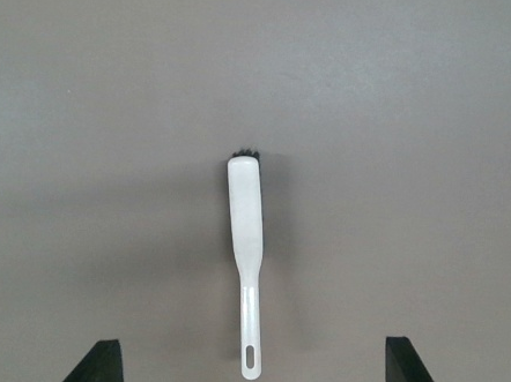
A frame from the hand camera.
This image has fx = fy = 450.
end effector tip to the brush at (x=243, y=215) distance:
40 cm
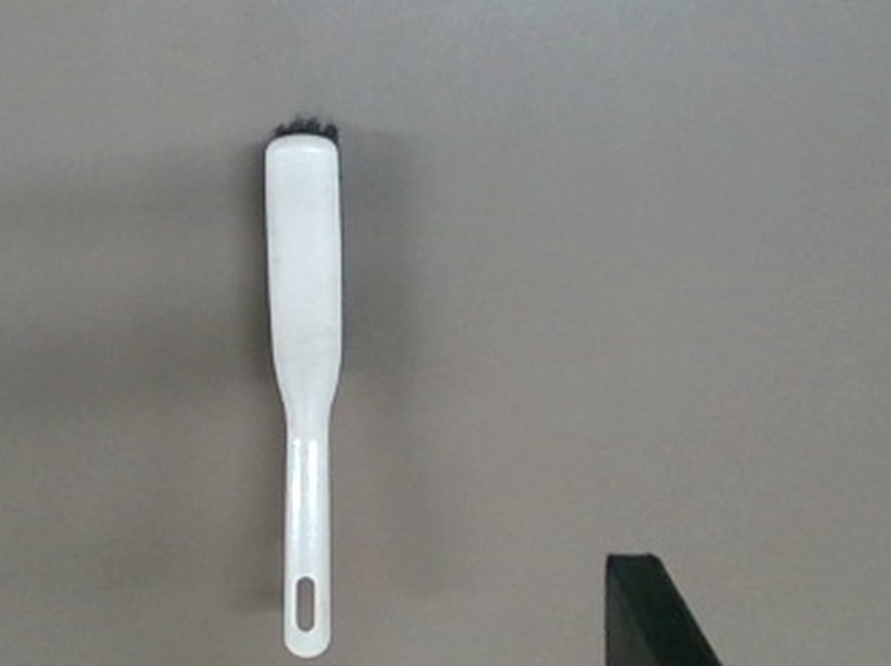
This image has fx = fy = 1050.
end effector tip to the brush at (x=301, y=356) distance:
42 cm
